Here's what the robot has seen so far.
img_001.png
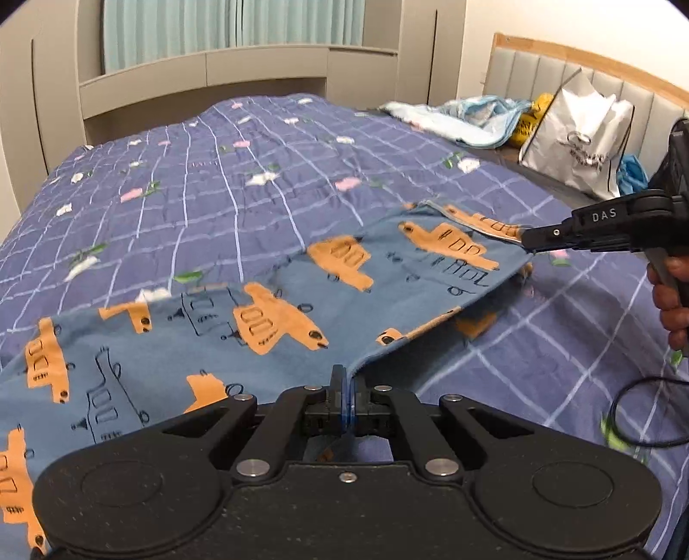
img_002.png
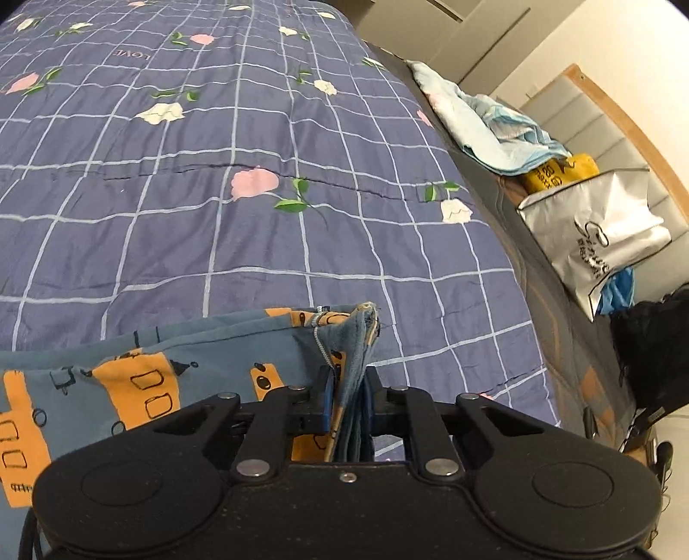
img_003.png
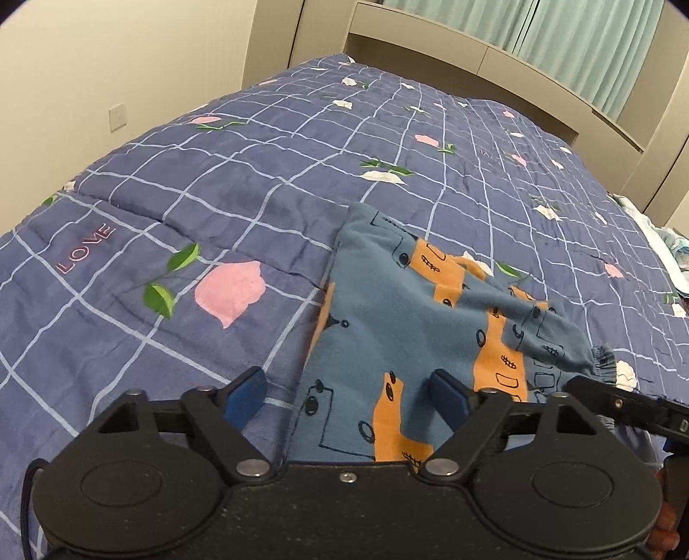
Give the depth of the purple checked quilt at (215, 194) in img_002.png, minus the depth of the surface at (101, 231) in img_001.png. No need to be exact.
-12 centimetres
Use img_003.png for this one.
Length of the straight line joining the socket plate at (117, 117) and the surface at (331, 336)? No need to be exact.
approx. 128 centimetres
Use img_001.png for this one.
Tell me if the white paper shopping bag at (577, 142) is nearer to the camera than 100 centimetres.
yes
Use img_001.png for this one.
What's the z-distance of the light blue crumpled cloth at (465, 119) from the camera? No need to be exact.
approx. 105 centimetres
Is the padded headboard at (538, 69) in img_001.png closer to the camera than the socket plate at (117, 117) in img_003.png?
no
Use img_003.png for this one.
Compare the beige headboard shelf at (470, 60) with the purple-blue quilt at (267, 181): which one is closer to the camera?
the purple-blue quilt
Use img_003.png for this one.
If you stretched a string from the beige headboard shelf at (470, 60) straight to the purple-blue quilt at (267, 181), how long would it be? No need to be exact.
approx. 163 centimetres
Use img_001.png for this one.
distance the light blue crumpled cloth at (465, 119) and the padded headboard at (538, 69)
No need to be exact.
approx. 71 centimetres
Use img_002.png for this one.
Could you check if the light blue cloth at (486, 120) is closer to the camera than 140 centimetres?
yes
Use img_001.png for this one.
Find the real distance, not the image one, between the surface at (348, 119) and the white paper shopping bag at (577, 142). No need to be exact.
approx. 62 centimetres
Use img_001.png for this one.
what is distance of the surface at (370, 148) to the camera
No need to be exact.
approx. 58 centimetres
